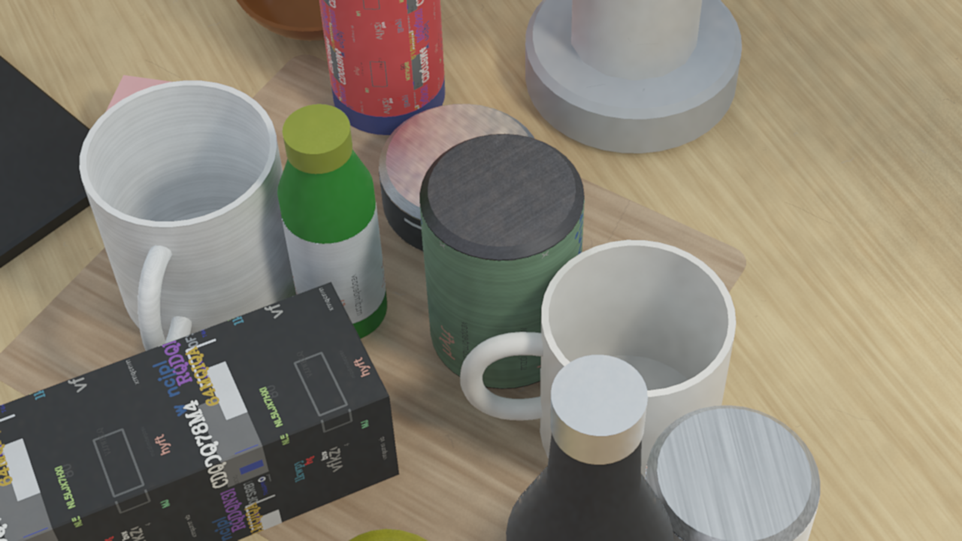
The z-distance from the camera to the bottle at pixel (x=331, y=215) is 70.7cm.
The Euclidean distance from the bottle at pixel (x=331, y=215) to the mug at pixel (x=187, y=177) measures 13.5cm.
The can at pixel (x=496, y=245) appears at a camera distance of 67.7cm.
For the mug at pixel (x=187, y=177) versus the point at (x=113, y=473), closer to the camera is the point at (x=113, y=473).
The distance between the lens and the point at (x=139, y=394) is 68.3cm.
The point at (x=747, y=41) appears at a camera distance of 90.7cm.
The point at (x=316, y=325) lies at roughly 70.4cm from the camera.
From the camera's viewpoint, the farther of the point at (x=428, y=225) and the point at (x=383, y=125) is the point at (x=383, y=125).
